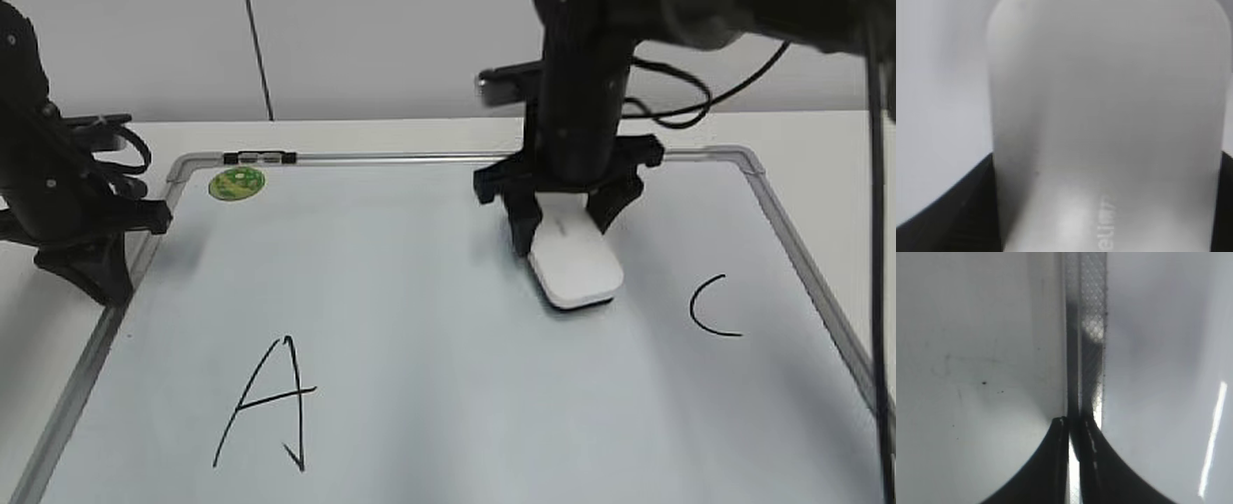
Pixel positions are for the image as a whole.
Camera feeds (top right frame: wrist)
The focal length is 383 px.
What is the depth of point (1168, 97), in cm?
9.6
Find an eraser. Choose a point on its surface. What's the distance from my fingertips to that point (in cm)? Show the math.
Where the fingertips would meet: pixel (1105, 176), depth ≈ 12.1 cm
Eraser: pixel (1108, 127), depth ≈ 9.7 cm
Ahead = object depth - fingertip depth = 9.7 - 12.1 = -2.4 cm
Right of the fingertips ≈ 0.1 cm
Down from the fingertips ≈ -1.8 cm
Total distance = √(ahead² + right² + down²) = √((-2.4)² + 0.1² + (-1.8)²) = 3.0 cm
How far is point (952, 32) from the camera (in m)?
0.165
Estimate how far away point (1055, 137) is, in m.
0.098
